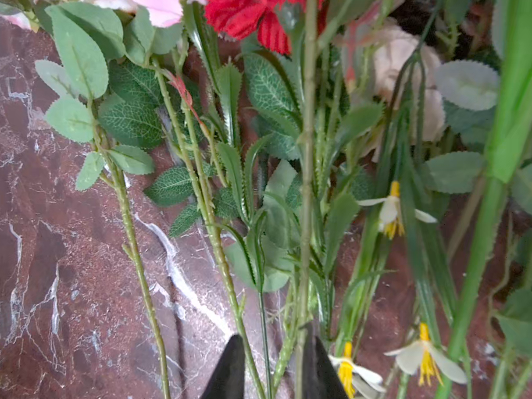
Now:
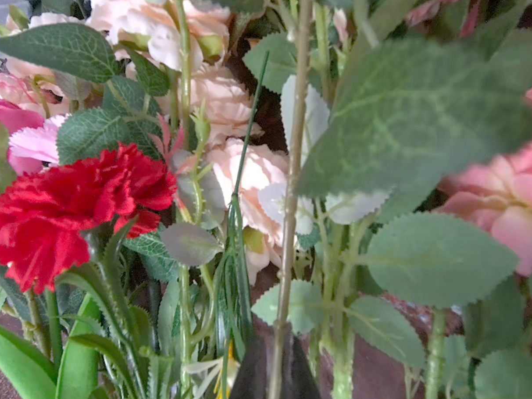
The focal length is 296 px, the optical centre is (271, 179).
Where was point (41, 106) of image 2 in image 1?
out of view
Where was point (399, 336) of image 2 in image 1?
out of view
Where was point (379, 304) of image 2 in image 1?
out of view
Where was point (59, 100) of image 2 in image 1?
out of view
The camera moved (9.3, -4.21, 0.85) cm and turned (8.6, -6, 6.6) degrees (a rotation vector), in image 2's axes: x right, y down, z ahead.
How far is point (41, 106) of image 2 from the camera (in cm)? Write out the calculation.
In image 1: out of view, so can't triangulate
Depth by eye ≈ 21.4 cm
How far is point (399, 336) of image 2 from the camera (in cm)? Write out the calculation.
In image 1: out of view, so can't triangulate
Depth by eye ≈ 10.7 cm
